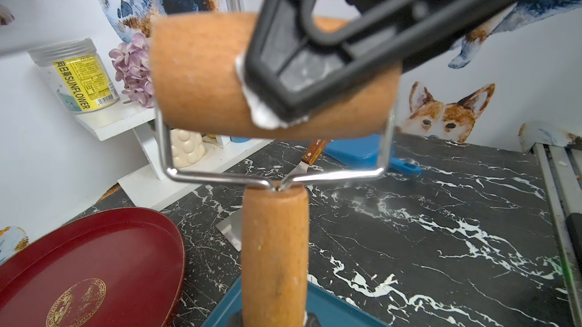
Is the pixel column number of the drum @ [203, 76] lower than that of the image's centre column? Answer: yes
If the robot must leave behind whichever item appears nearer the bottom of the photo, which of the drum @ [203, 76] or the wooden roller @ [274, 261] does it take? Answer: the drum
If the camera turned away from the drum @ [203, 76] by mistake, from which edge of the view would the drum @ [203, 76] leave, right or left? Answer: left
